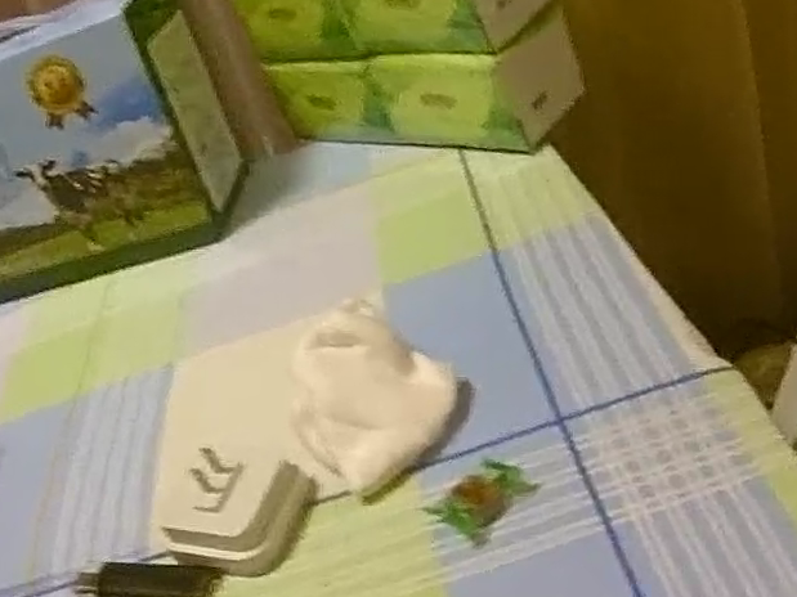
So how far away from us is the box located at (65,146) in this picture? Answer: about 0.697 metres
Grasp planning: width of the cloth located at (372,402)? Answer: about 0.086 metres
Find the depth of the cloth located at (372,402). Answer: about 0.485 metres
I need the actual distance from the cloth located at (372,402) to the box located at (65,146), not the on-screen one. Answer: about 0.377 metres
